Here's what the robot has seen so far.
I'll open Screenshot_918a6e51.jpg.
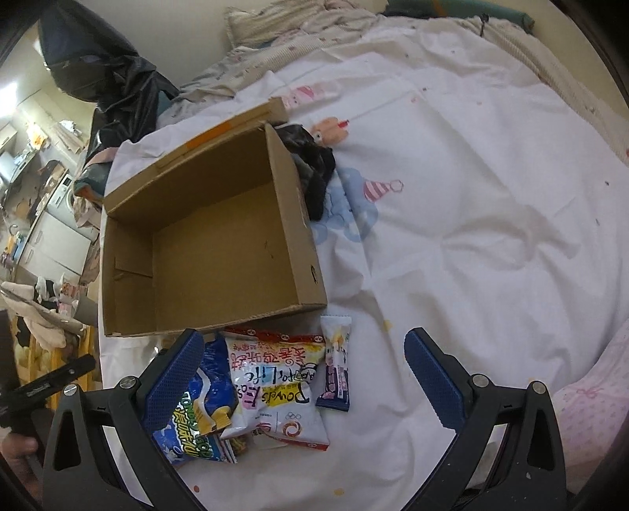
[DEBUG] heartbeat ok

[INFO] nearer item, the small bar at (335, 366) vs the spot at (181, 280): small bar at (335, 366)
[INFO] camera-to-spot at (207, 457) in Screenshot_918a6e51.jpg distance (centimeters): 17.4
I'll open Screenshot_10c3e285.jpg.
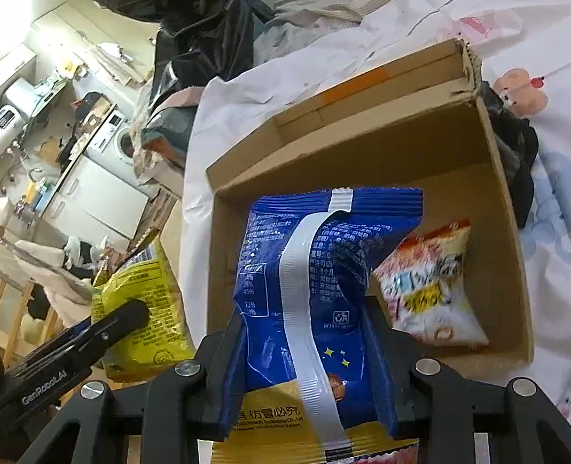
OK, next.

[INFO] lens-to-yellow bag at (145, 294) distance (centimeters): 21.2
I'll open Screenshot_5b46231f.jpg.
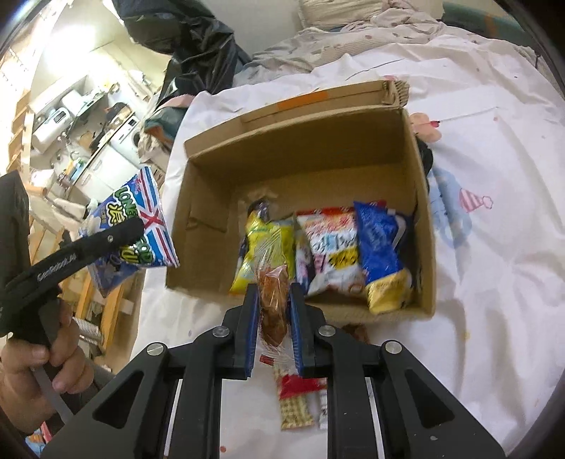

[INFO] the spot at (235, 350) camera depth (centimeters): 7.1
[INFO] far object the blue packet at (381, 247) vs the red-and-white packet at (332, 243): red-and-white packet
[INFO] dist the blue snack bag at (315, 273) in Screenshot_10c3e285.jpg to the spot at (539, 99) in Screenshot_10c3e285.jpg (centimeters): 36.1
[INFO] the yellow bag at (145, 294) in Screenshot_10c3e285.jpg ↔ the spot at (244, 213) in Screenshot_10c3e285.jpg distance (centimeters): 18.4
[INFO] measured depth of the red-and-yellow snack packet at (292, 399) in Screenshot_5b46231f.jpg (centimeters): 17.7
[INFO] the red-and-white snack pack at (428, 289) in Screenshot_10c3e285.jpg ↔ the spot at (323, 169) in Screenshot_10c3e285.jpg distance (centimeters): 14.0
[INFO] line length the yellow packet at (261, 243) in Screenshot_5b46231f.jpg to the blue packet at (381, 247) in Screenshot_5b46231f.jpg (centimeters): 11.7
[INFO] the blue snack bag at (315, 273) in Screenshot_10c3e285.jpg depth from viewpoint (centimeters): 10.1
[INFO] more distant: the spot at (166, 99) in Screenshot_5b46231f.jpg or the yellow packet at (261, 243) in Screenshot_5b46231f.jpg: spot at (166, 99) in Screenshot_5b46231f.jpg
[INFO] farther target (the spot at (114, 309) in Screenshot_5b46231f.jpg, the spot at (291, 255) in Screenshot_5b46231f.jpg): spot at (114, 309) in Screenshot_5b46231f.jpg
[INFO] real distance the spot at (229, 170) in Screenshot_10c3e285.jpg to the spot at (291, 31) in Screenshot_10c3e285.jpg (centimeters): 70.4
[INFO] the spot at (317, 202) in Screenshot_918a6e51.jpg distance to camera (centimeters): 28.9
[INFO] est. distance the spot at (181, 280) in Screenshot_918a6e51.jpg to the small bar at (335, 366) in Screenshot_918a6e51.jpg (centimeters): 24.9
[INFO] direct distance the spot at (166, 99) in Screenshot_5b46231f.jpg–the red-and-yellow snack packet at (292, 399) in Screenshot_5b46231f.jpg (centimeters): 75.6
